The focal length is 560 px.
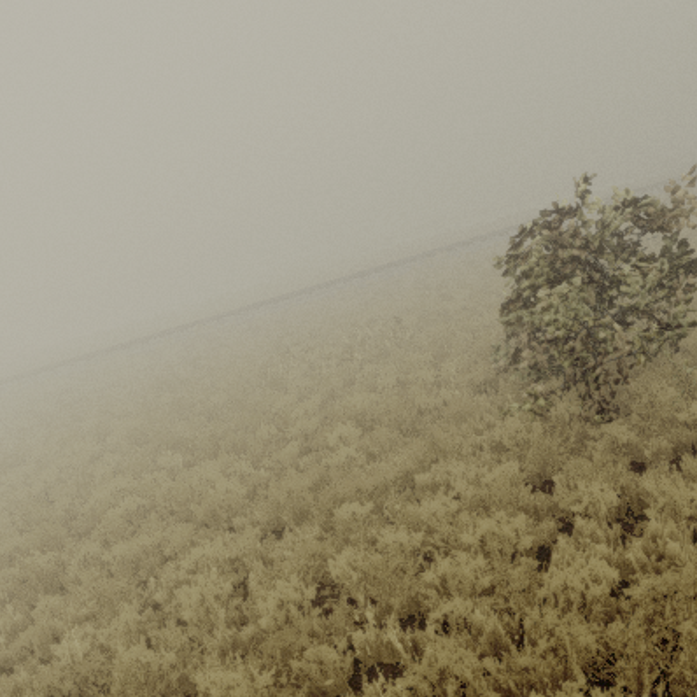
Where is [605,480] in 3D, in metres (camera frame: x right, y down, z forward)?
(2.84, 1.50, 6.34)

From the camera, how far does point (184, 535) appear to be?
729 cm

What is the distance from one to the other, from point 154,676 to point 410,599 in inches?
98.8

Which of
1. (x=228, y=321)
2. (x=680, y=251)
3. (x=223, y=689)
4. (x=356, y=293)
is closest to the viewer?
(x=223, y=689)

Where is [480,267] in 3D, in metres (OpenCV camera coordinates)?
(5.51, -3.33, 24.37)

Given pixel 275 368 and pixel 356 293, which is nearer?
pixel 275 368

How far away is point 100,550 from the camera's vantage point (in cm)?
791

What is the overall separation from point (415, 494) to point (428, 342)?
24.2 feet

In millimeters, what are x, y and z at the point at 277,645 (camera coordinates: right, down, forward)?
(-611, 2543, 4574)

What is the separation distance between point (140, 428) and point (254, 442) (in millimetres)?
4498

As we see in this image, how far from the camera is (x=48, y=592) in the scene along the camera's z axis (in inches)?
286

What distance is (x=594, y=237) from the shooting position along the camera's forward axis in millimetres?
7779

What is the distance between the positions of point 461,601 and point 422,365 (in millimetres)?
7376

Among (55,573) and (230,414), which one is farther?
(230,414)

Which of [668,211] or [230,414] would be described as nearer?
[668,211]

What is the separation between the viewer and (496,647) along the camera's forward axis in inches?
184

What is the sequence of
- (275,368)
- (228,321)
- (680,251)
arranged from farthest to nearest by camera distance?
(228,321) → (275,368) → (680,251)

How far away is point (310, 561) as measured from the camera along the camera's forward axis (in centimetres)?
617

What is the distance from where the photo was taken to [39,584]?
6.89 m

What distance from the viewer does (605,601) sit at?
4747 millimetres

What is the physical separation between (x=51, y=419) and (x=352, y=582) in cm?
1664

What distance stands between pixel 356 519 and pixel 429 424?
3127 millimetres
